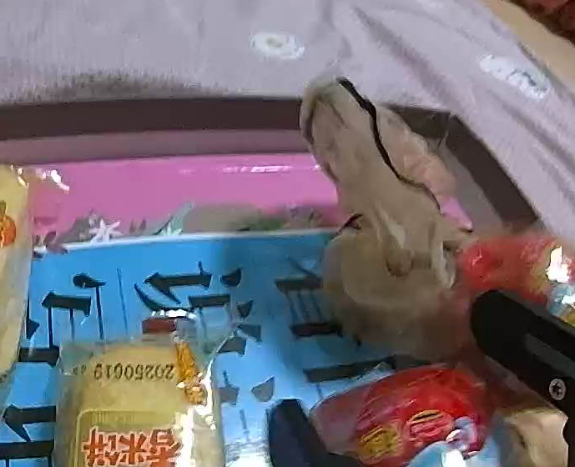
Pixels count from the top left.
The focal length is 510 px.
Input: Work out how far the shallow box located at column 60, row 123 is from the camera's viewpoint.
Output: Estimated at 0.197 m.
Input: If I'm looking through this camera, how far away is pixel column 305, row 444?
Output: Looks like 0.097 m.
Input: Are the camera and pixel column 547, row 373 separated by more than 0.2 m?
Output: No
Input: Estimate the camera's range to pixel column 115, row 230.
Output: Roughly 0.188 m from the viewpoint.
Input: So which is further, pixel column 142, row 134 or pixel column 335, row 133?
Output: Pixel column 142, row 134 is more distant.
